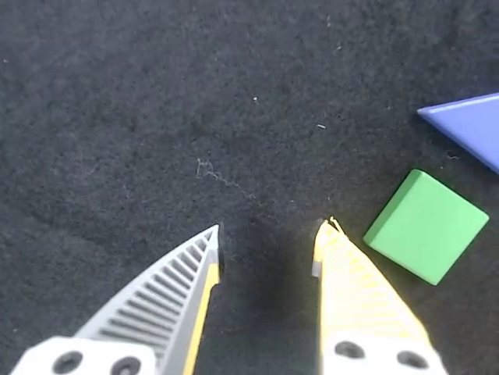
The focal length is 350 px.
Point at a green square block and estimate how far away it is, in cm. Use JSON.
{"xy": [426, 224], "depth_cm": 14.0}
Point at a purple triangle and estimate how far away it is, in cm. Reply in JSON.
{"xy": [468, 121], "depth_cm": 13.4}
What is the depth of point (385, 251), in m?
0.143
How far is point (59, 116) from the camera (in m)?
0.136
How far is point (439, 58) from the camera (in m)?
0.133
